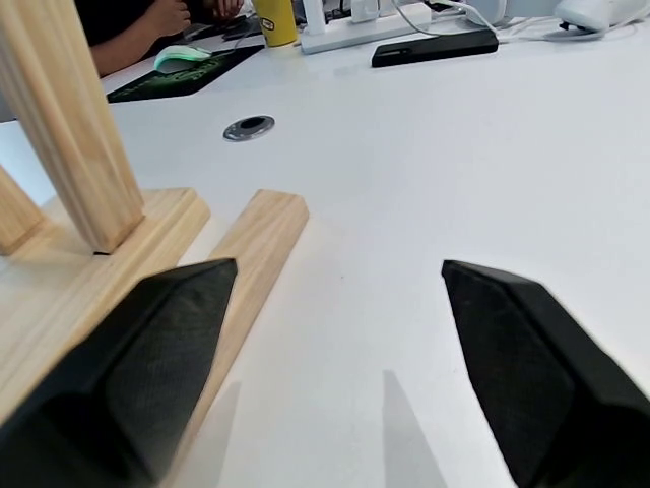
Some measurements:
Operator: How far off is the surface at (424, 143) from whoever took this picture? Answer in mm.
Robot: Around 254 millimetres
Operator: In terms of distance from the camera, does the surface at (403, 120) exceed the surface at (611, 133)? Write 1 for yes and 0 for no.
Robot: 1
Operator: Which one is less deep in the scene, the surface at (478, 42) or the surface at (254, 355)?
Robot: The surface at (254, 355)
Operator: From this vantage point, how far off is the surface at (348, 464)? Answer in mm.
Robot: Around 110 millimetres
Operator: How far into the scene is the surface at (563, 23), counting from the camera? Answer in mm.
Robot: Around 373 millimetres
